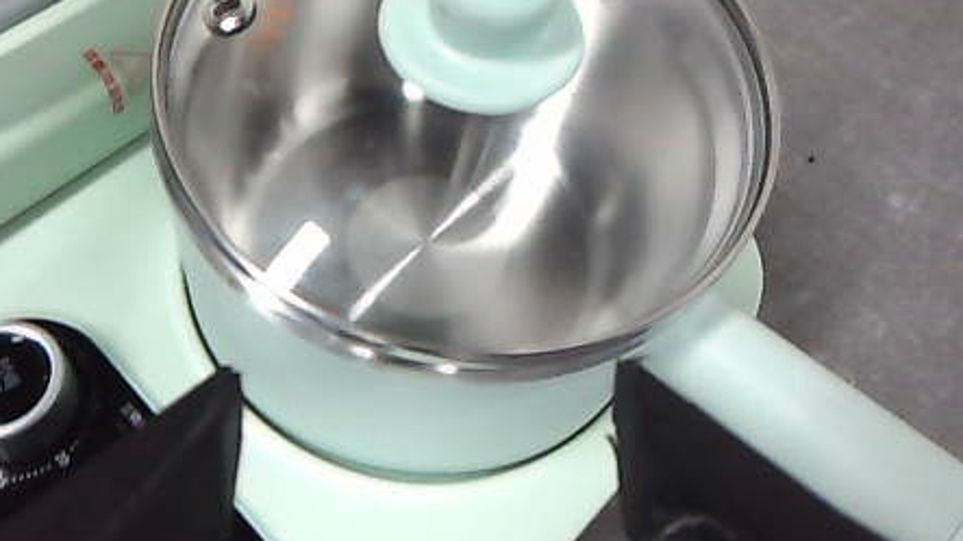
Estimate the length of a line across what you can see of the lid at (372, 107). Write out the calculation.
Physical span ~ 15.3 cm
Endpoints: (154, 102), (771, 118)
Apparent span = sqrt((771 - 154)**2 + (118 - 102)**2) = 617 px
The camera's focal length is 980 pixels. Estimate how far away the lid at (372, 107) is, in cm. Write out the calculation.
Depth = focal length * physical span / apparent span = 980 * 15.3 / 617 = 24.3 cm
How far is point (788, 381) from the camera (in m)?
0.240
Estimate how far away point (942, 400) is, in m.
0.372
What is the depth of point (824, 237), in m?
0.406
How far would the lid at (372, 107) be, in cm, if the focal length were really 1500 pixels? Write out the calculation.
Depth = focal length * physical span / apparent span = 1500 * 15.3 / 617 = 37.2 cm
